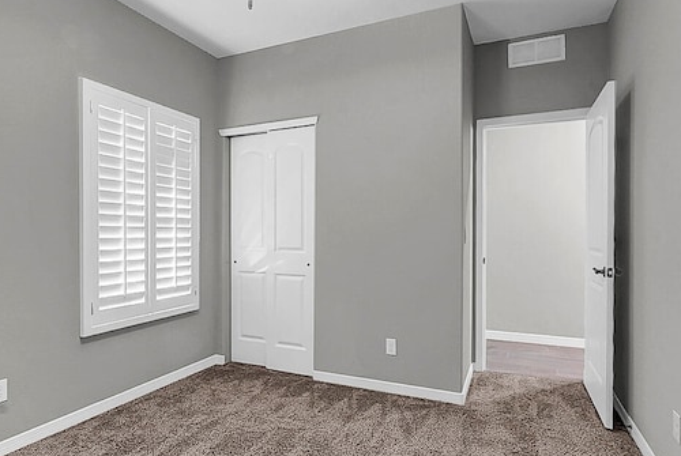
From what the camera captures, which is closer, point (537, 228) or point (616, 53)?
point (616, 53)

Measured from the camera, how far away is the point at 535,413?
3.07 m

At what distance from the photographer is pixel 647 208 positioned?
8.26ft

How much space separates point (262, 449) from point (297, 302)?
1.56m

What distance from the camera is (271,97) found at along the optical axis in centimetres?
402

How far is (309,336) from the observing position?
389cm

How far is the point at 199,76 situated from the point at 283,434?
117 inches

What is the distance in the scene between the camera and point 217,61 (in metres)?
4.27

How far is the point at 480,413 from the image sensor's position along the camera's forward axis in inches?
121

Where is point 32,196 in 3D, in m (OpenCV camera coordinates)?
(-1.74, -0.18, 2.61)

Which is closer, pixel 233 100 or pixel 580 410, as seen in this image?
pixel 580 410

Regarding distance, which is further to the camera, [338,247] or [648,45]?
[338,247]

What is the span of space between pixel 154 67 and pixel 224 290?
1.97 m

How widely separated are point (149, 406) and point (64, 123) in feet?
6.29

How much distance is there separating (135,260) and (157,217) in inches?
15.0

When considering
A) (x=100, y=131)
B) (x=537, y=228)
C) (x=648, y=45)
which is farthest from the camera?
(x=537, y=228)

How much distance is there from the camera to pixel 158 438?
2.62 metres

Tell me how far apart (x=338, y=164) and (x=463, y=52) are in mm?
1211

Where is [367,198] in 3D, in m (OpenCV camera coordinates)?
(0.20, -0.23, 3.58)

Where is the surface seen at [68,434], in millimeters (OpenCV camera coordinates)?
(-1592, 1213, 2665)

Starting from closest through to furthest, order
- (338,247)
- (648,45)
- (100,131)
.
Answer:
(648,45) → (100,131) → (338,247)

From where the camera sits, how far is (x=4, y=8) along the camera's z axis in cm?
250

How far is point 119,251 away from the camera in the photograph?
316 centimetres
